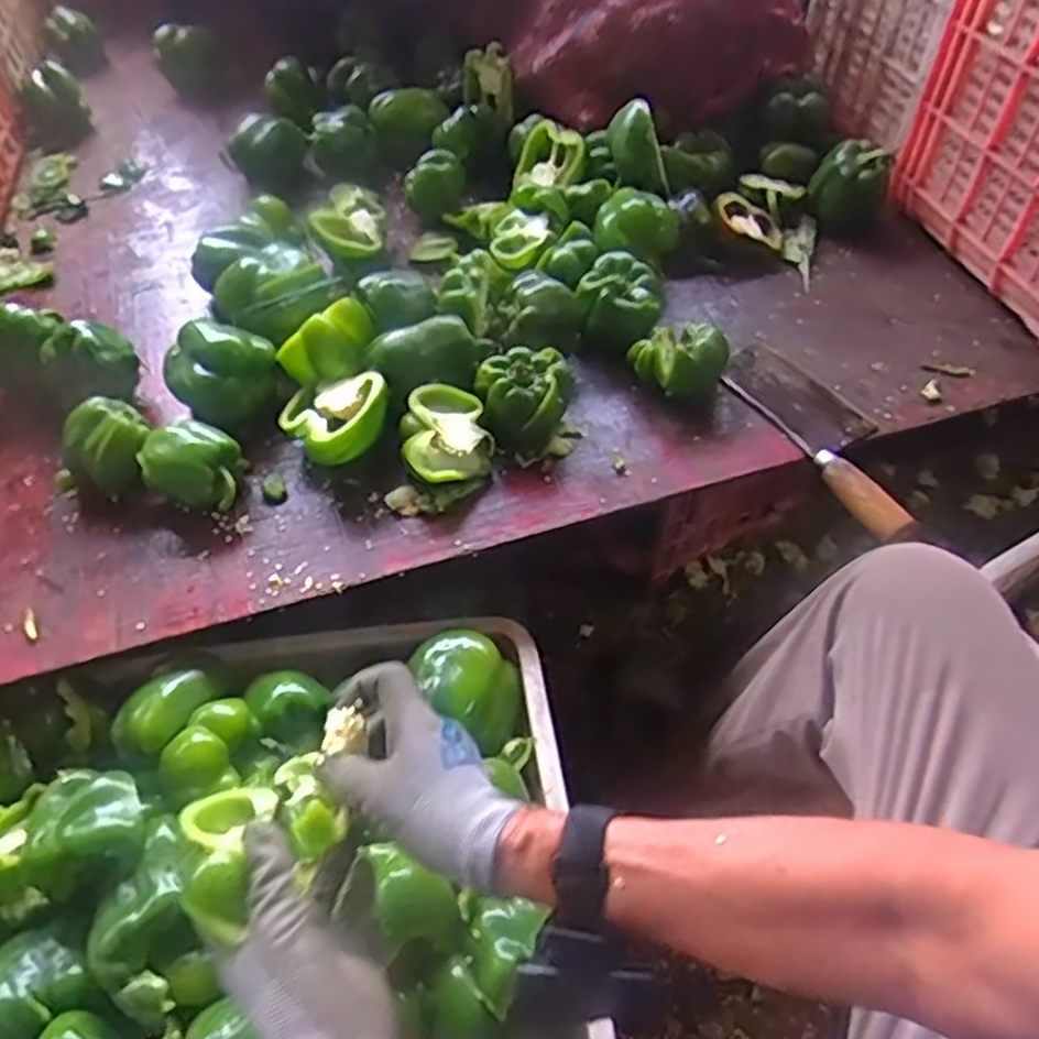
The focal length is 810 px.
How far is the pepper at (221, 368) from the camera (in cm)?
75.5
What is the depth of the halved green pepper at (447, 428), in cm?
71.2
